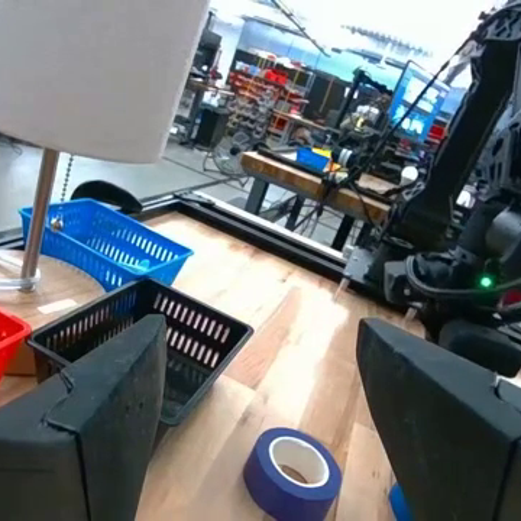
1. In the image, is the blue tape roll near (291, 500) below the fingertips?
yes
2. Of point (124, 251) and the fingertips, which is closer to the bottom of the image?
the fingertips
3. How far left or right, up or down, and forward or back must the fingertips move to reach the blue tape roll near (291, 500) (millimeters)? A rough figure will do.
right by 34, down by 187, forward by 132
